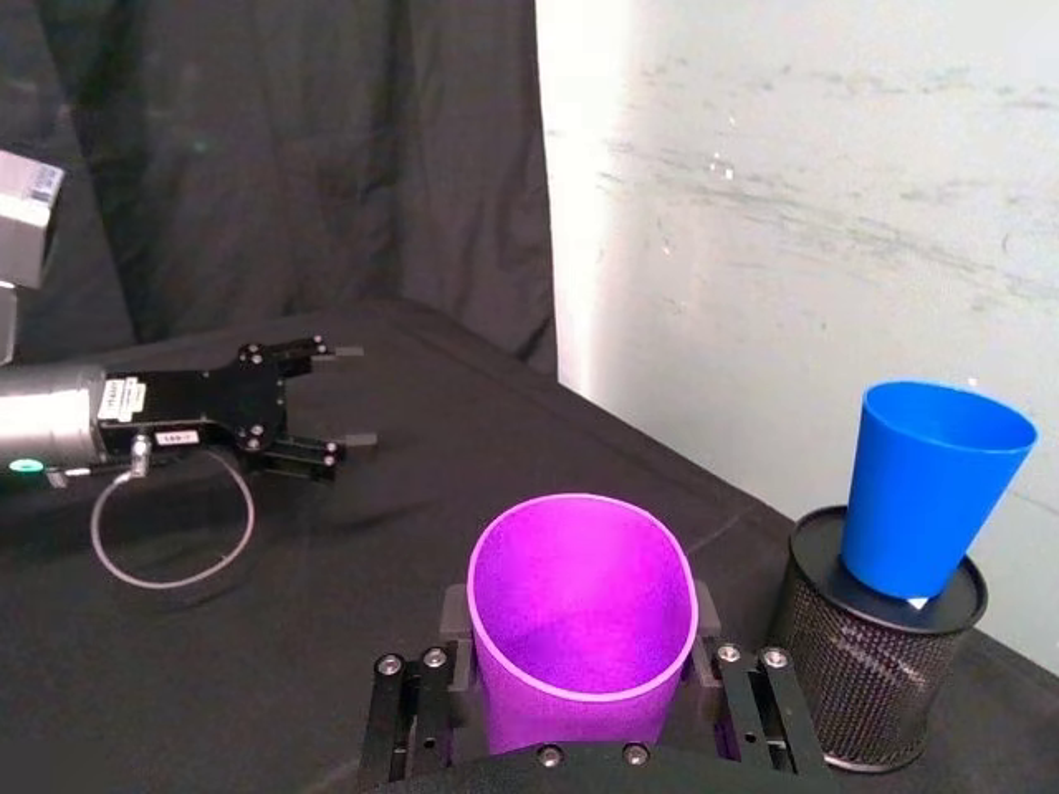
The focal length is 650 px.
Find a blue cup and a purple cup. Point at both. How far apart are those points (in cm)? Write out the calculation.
Blue cup: at (943, 450), depth: about 24.2 cm
Purple cup: at (583, 604), depth: about 17.6 cm
Offset across the image: about 14.5 cm
Depth offset = 24.2 - 17.6 = 6.6 cm
Total distance = sqrt(offset across the image^2 + depth offset^2) = sqrt(14.5^2 + 6.6^2) = 15.9 cm
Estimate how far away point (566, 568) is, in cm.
17.3
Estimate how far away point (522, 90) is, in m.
0.831
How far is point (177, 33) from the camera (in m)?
0.660
